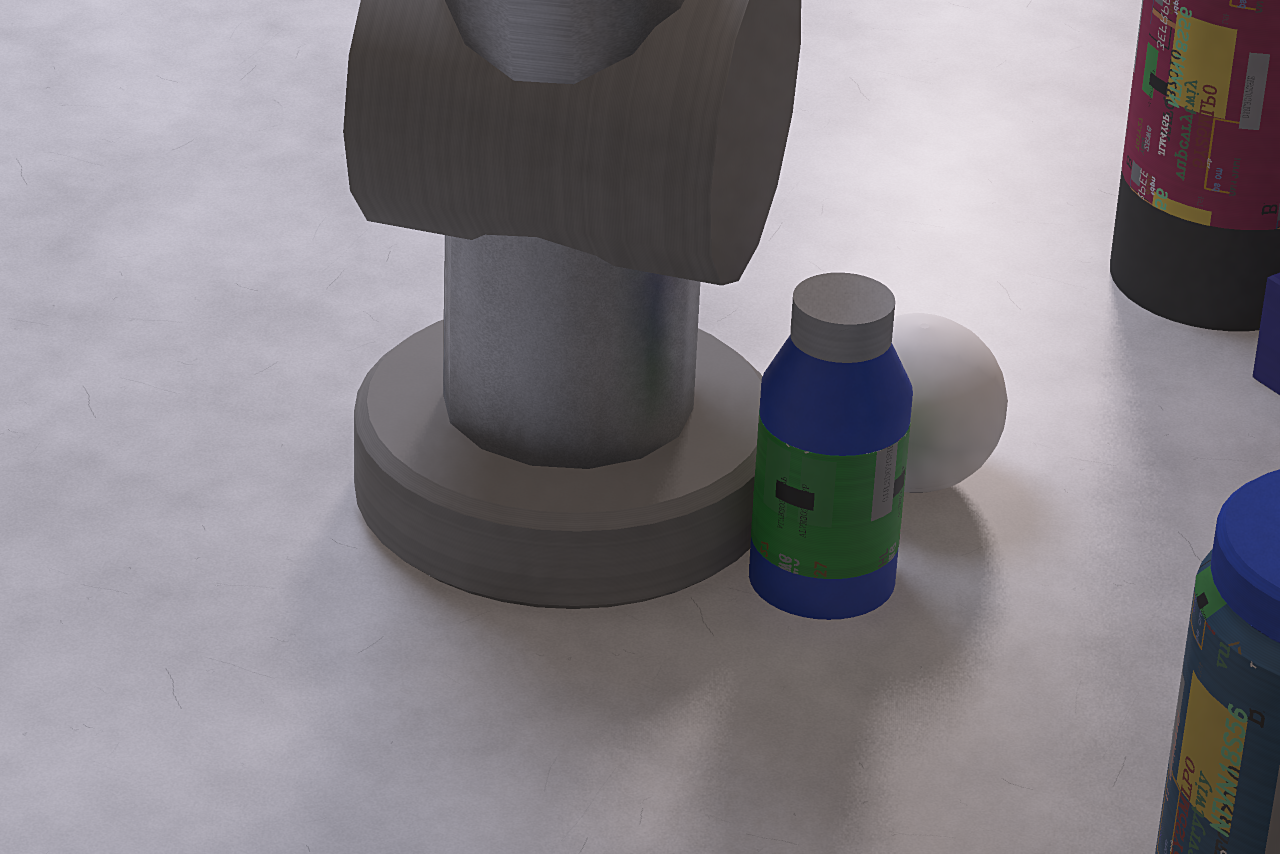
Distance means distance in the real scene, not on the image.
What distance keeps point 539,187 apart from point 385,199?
0.051 metres

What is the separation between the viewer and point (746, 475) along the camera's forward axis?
1.092 meters

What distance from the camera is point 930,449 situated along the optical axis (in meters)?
1.114

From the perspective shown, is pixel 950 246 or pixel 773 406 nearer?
pixel 773 406

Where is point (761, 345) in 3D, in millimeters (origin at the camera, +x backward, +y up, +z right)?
(-1219, 28, 41)

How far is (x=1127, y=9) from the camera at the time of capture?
57.16 inches

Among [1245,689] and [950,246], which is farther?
[950,246]

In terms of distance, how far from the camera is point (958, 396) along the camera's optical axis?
1.112 metres

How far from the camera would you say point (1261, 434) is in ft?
3.884

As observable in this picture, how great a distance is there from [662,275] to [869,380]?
0.069 meters

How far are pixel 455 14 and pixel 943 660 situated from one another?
0.789 feet

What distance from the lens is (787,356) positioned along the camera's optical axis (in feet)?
3.467

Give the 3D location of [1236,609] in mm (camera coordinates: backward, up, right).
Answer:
(-871, -44, 144)

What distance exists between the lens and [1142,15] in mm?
1216

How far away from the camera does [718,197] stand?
101.7 cm

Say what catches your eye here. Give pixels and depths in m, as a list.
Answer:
- bottle (831, 454): 1.054 m

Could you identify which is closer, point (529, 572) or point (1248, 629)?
point (1248, 629)

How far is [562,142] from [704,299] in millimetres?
237
